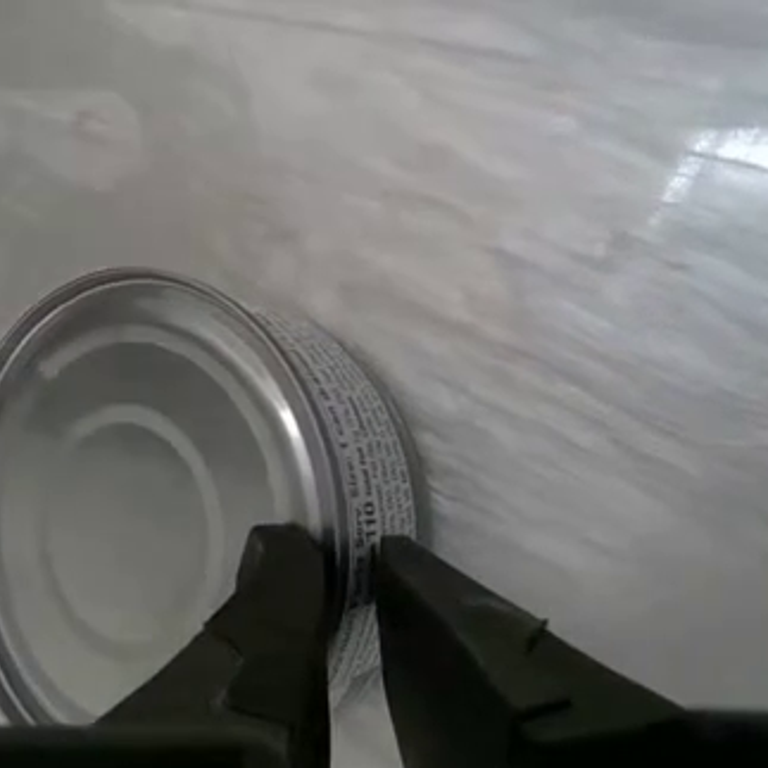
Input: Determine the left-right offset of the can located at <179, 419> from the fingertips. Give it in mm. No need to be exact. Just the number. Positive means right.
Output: -25
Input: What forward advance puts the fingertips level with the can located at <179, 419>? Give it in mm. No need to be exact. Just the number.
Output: 12
